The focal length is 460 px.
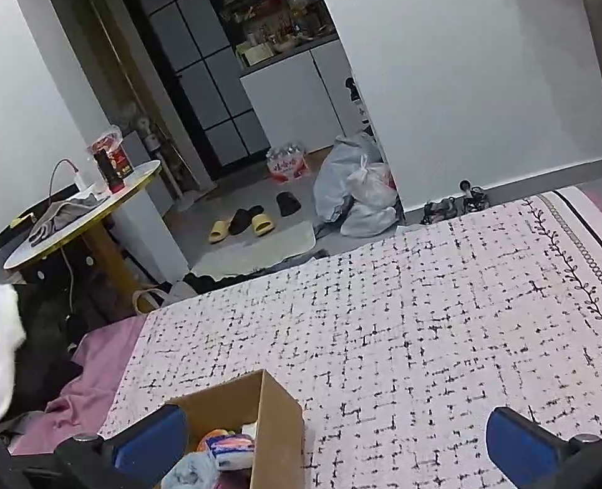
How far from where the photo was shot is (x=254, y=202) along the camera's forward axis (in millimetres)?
2836

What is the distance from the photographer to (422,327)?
60.9cm

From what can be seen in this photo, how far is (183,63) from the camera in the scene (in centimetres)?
328.8

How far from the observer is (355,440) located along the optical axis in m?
0.481

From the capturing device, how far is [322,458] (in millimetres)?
470

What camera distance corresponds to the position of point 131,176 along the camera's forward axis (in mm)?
1334

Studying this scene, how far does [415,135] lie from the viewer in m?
1.654

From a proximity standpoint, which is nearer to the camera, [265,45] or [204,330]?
[204,330]

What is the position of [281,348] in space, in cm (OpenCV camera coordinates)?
(-3.1, 15.9, 70.4)

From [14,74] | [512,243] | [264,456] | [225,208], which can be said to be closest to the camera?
[264,456]

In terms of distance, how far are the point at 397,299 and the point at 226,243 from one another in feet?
6.038

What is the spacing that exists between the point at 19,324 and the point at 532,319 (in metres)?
0.961

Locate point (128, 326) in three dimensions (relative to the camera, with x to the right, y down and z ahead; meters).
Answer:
(-0.400, 0.180, 1.011)

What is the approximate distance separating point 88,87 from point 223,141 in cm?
168.6

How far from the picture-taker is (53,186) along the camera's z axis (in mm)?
1426

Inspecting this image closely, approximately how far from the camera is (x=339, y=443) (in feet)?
1.598

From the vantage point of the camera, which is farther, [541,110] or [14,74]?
[14,74]

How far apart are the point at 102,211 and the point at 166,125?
2605 millimetres

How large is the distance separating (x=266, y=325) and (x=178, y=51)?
3073 millimetres

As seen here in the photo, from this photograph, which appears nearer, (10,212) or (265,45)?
(10,212)

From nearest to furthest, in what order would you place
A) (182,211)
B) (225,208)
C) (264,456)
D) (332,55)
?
(264,456) < (332,55) < (225,208) < (182,211)

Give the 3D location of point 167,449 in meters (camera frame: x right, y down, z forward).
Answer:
(-0.038, 0.055, 0.115)

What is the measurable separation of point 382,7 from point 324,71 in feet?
4.282
